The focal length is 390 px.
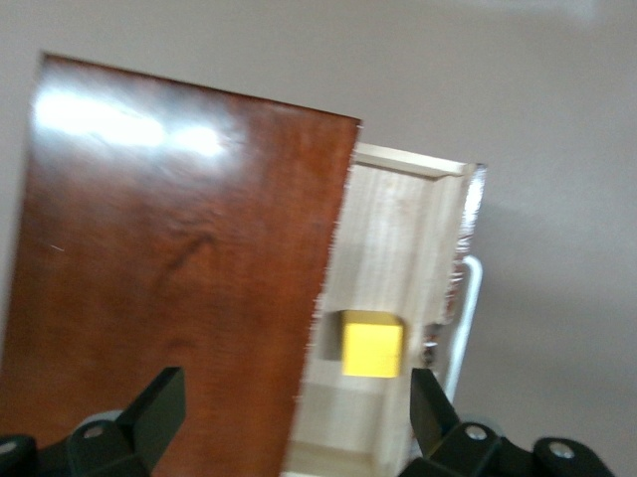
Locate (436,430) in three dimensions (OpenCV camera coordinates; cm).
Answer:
(3.4, 5.6, 11.5)

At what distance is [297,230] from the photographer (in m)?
0.30

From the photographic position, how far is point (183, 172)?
0.30 meters

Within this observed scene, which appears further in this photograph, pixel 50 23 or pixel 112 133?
pixel 50 23

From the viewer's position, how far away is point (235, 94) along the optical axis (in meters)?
0.30

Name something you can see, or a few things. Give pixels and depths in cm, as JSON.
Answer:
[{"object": "drawer", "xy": [392, 229], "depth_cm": 39.1}, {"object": "block", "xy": [371, 345], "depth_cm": 35.2}]

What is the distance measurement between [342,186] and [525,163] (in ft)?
1.07

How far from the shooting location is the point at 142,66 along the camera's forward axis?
505mm

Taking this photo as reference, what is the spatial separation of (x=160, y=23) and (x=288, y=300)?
1.398ft

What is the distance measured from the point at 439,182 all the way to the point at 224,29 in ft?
1.14

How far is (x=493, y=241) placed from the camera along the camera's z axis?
1.682ft

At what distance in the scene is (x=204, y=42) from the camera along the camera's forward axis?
1.641 ft

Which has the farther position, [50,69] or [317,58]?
[317,58]

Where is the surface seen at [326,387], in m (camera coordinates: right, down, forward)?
(0.006, 0.152, 0.404)

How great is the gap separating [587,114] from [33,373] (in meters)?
0.67

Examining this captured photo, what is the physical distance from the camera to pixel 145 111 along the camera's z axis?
30.0cm

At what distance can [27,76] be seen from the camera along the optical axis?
1.681 feet
